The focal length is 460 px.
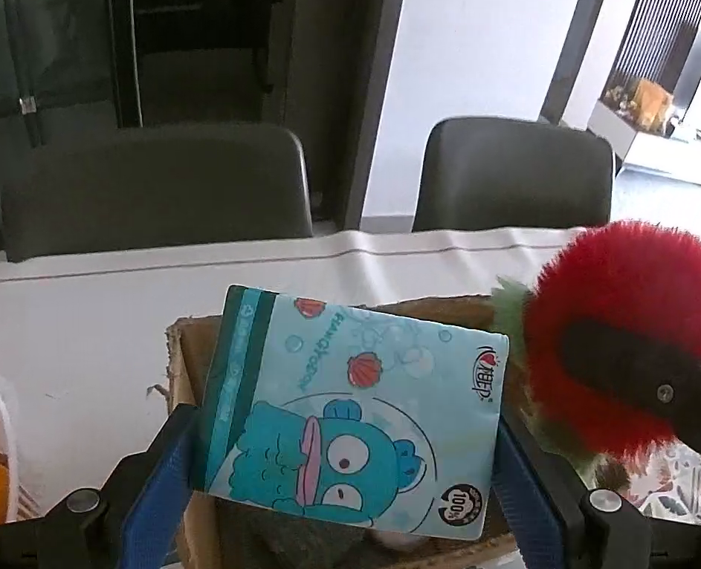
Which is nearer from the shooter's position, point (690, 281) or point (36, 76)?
point (690, 281)

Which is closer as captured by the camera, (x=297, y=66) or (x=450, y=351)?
(x=450, y=351)

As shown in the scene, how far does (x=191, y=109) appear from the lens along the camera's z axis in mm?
2201

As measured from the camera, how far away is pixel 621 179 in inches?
92.87

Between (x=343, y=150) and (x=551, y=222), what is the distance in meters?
1.008

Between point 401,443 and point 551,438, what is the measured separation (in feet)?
0.191

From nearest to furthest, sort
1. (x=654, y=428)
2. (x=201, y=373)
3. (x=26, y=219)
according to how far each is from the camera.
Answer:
1. (x=654, y=428)
2. (x=201, y=373)
3. (x=26, y=219)

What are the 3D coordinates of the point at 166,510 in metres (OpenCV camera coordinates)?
(-0.038, 0.046, 0.080)

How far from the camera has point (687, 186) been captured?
101.13 inches

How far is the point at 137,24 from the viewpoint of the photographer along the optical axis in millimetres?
2402

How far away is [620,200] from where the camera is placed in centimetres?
220.0

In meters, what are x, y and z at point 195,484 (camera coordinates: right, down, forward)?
(-0.035, 0.046, 0.093)

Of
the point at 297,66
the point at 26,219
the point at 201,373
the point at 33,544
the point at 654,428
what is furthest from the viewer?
the point at 297,66

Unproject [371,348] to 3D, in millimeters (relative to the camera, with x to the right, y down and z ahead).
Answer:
(5, 14, 102)

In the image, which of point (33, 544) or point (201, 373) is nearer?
point (33, 544)

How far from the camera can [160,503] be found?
3.09 inches

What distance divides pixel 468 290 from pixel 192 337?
34.6 cm

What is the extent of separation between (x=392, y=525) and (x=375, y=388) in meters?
0.031

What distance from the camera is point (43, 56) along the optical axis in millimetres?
978

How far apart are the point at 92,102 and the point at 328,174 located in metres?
0.909

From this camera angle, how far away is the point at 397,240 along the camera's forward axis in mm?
548

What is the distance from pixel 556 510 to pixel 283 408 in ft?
0.199

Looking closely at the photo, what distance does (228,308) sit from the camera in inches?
4.11
